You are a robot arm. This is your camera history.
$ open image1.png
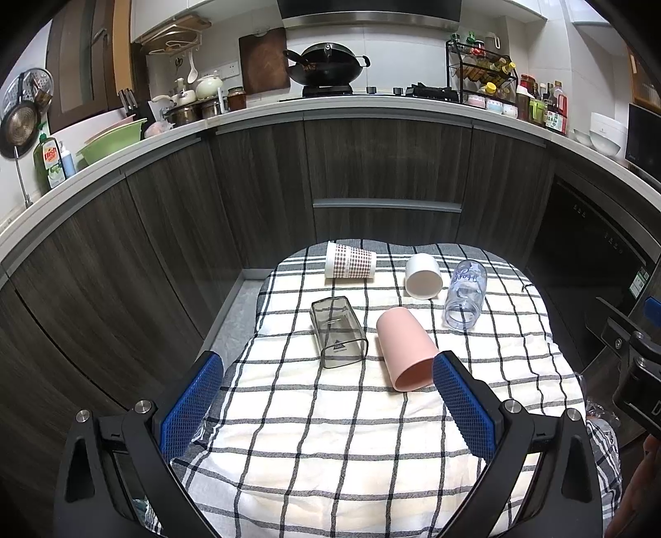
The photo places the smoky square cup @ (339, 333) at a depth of 33.6 centimetres.
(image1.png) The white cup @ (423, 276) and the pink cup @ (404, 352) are 16.9 centimetres apart.
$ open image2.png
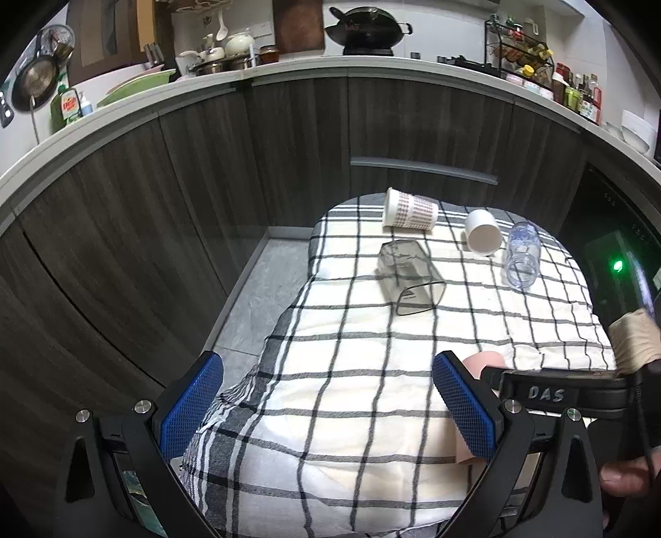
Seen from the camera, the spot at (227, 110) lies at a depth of 66.7 centimetres.
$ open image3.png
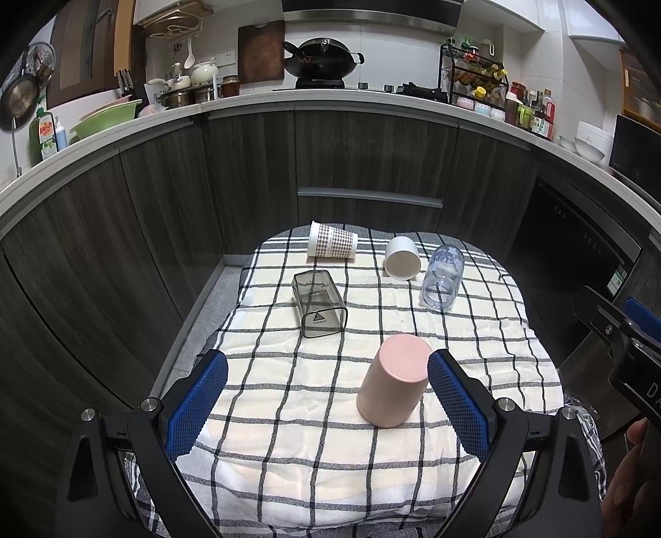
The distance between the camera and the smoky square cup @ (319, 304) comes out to 34.9 centimetres.
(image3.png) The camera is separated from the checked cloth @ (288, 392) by 30.1 centimetres.
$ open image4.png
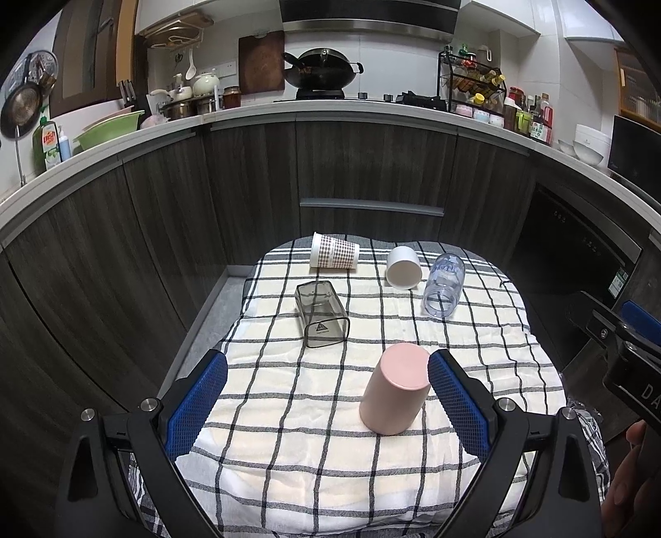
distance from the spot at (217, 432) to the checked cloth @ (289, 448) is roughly 9.5 centimetres
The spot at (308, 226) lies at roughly 104.2 centimetres from the camera.
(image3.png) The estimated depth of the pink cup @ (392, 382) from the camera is 21.3 centimetres.
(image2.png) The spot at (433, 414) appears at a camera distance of 22.8 centimetres.
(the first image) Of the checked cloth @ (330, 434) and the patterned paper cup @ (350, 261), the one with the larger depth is the patterned paper cup.
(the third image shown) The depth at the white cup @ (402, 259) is 44.6 centimetres.
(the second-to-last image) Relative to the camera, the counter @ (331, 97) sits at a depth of 68.9 centimetres.
